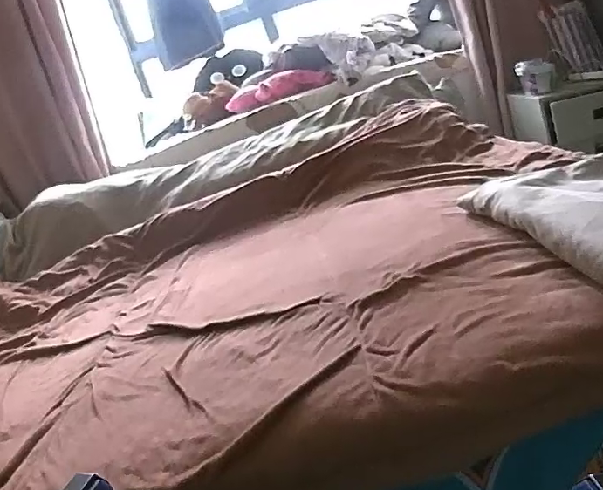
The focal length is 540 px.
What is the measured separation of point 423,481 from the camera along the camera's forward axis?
15.86 inches

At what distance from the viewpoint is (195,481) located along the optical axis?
38.5 centimetres

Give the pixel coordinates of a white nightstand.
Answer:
(577, 109)

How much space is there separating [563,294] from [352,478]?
0.795ft

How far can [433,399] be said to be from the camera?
39.7cm

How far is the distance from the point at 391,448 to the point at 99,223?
1036 mm

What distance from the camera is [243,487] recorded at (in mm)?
391

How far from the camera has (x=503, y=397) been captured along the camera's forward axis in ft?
1.275

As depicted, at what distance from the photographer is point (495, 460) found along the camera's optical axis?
40.6 cm

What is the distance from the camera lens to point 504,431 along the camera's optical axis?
15.50 inches

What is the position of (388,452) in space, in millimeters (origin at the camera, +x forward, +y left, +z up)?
(394, -65, -157)

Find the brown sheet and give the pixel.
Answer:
(219, 344)

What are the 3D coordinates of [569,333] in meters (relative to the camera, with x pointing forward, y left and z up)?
(0.401, -0.214, -0.067)

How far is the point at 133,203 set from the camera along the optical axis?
124.6 cm
